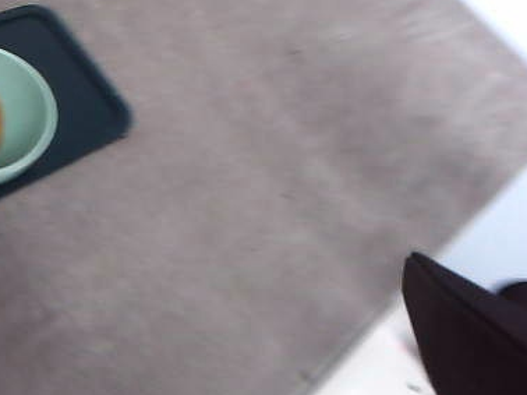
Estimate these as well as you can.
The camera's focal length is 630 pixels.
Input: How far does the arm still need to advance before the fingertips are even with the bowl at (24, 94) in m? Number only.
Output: 0.387
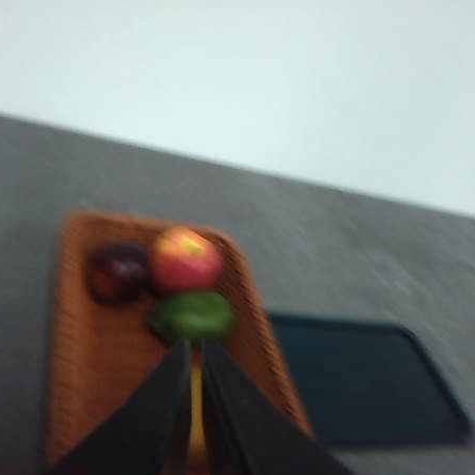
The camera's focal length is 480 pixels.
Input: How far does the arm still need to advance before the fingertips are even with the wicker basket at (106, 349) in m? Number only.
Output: 0.264
